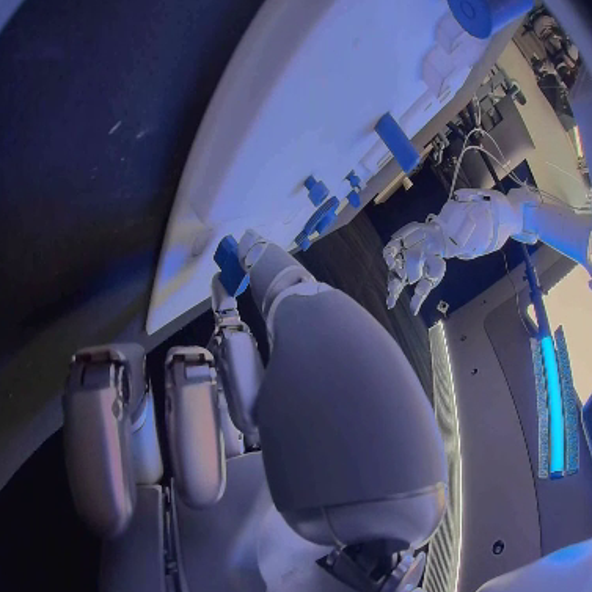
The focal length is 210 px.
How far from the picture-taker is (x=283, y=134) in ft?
0.255

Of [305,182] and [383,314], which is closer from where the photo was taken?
[305,182]

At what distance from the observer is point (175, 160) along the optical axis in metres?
0.070

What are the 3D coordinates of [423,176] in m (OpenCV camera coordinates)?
(1.418, -1.088, 2.032)

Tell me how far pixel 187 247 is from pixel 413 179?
103.50 inches

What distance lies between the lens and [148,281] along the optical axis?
4.36 inches

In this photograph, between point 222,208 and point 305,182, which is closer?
point 222,208

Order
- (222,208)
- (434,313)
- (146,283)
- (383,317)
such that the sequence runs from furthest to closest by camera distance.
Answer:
(434,313) > (383,317) > (146,283) > (222,208)

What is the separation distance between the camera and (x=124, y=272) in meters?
0.086

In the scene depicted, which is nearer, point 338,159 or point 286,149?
point 286,149

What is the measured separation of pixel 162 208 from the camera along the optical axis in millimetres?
82

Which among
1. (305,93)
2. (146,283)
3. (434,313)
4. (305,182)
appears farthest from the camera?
(434,313)

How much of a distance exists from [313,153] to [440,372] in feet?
8.288

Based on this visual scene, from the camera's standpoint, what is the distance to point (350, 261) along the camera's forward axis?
155.2 centimetres

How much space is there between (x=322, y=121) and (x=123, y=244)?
0.102 metres

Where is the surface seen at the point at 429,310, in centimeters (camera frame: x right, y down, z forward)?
(192.1, 11.9, 272.7)

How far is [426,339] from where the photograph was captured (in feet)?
7.894

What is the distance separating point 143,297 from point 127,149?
0.294 ft

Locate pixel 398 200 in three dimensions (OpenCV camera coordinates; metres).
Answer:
(1.166, -0.892, 2.217)

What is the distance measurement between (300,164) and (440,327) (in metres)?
3.228

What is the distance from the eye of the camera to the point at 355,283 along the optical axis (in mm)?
1443

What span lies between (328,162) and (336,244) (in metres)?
1.397

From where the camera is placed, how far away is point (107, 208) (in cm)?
5.6
